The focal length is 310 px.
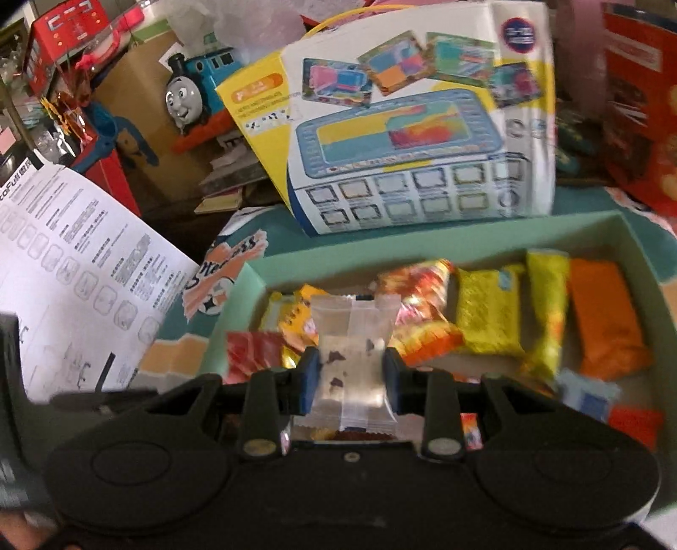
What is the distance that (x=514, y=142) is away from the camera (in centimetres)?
24.6

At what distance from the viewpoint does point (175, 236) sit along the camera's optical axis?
25.75 inches

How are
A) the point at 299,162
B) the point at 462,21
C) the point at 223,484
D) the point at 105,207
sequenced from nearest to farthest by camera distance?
1. the point at 223,484
2. the point at 462,21
3. the point at 299,162
4. the point at 105,207

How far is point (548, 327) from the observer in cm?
19.3

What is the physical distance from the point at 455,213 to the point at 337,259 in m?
0.147

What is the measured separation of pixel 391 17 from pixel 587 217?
23.3 cm

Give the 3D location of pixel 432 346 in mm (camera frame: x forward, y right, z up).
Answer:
(224, 60, -50)

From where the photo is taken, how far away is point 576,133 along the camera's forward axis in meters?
0.322

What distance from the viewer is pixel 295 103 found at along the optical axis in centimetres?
26.3

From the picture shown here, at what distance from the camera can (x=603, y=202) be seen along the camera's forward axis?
274 mm

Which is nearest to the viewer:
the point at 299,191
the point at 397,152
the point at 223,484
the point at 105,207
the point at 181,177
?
the point at 223,484

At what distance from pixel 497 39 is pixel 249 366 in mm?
315

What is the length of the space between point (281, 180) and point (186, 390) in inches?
12.23

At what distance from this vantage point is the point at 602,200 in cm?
27.5

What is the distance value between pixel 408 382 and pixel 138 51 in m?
0.739

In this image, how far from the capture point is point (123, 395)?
0.156 metres

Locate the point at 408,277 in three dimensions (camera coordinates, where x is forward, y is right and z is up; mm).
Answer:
(255, 47, 1)

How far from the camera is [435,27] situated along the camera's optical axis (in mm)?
181

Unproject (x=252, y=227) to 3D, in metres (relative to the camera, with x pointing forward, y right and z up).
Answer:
(0.500, -0.164, 0.085)

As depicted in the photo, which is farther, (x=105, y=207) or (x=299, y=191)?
(x=105, y=207)

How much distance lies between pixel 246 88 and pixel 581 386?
1.256ft

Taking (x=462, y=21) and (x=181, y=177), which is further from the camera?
(x=181, y=177)
